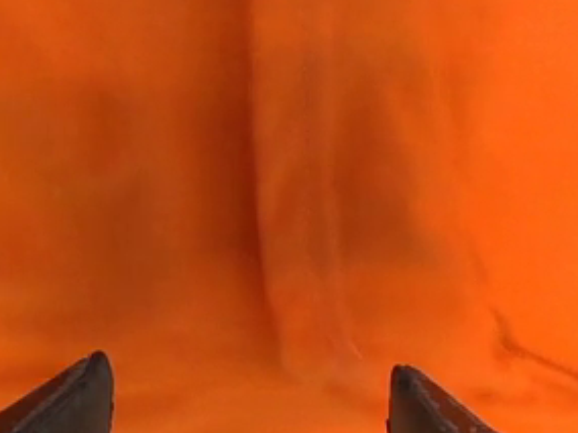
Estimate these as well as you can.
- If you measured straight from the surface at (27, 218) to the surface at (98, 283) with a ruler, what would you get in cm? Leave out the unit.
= 2.3
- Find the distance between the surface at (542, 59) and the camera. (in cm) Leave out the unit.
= 19.5
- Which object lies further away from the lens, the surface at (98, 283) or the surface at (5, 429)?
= surface at (98, 283)
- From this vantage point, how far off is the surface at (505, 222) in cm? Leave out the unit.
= 21.1
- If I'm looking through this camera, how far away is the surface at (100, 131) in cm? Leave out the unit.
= 16.7
